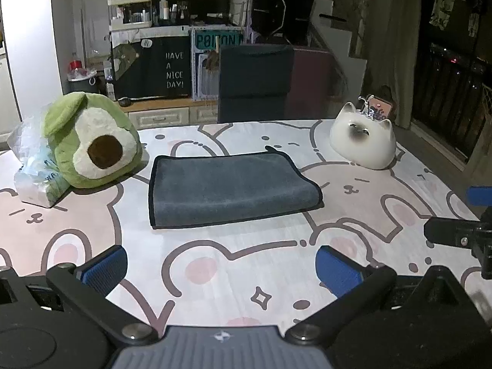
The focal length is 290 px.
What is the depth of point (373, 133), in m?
0.58
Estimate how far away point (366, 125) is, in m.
0.59
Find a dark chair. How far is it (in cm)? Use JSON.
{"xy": [255, 82], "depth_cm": 132.6}
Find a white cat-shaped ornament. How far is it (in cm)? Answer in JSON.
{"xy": [364, 139], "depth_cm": 59.0}
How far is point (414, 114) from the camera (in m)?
2.60
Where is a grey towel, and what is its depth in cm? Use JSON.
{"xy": [232, 189], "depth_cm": 52.0}
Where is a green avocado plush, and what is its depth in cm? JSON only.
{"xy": [94, 139], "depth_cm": 49.1}
